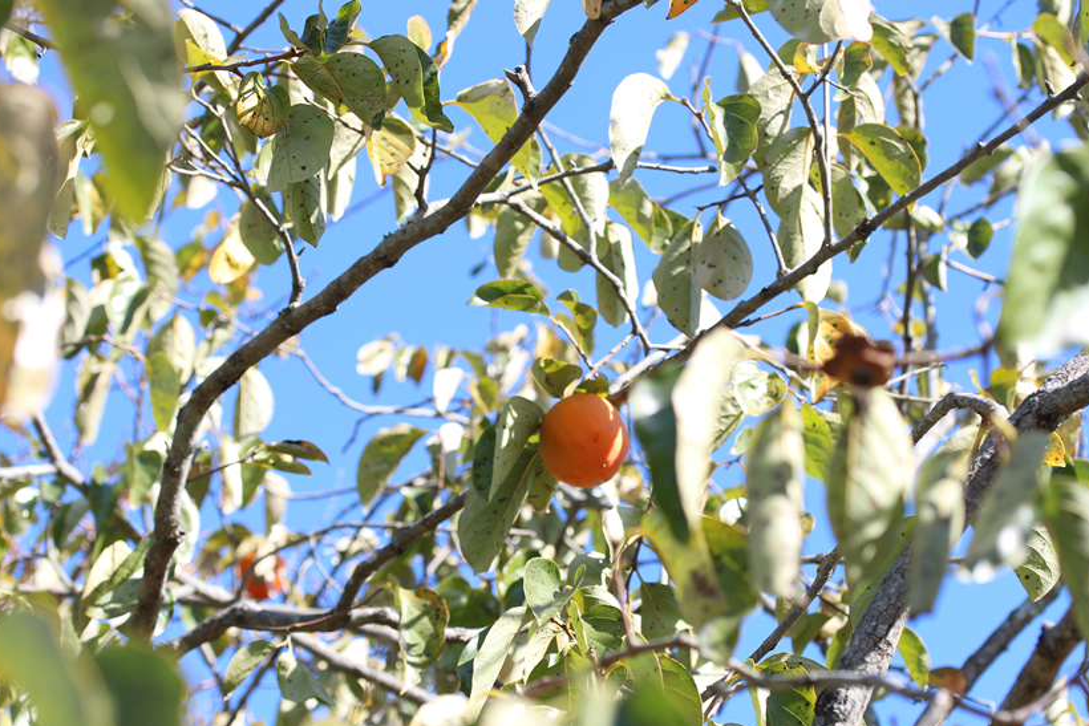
What's the small orange fruit near 583,441's width? 2 inches.
Find the distance between the sunlit leaf near 632,118 and the small orange fruit near 583,441. 9 inches.
